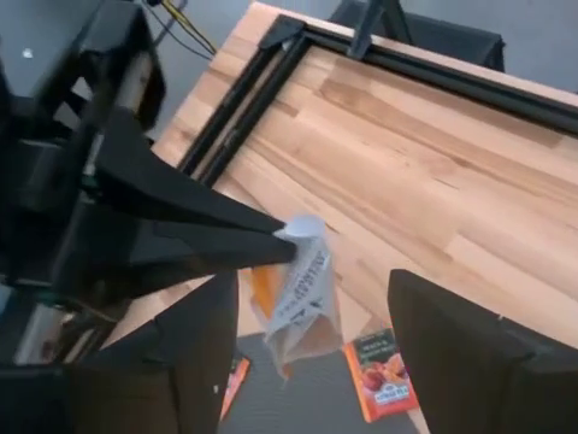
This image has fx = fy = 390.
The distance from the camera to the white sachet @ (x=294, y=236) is 14.2 cm.
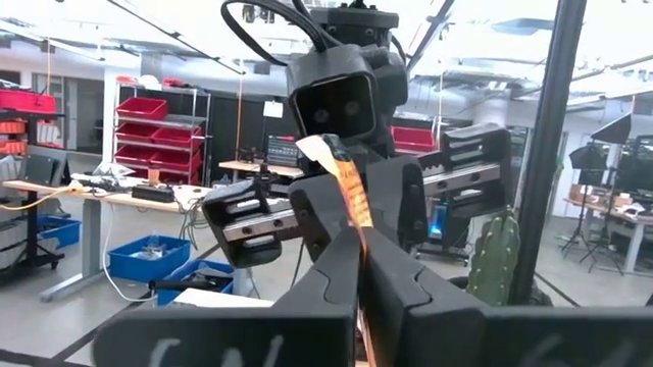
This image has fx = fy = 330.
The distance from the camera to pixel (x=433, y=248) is 412.6 cm.
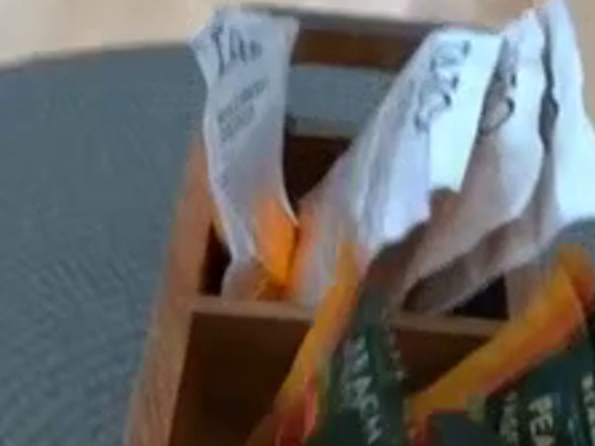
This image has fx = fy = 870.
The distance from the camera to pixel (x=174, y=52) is 31.6 cm.
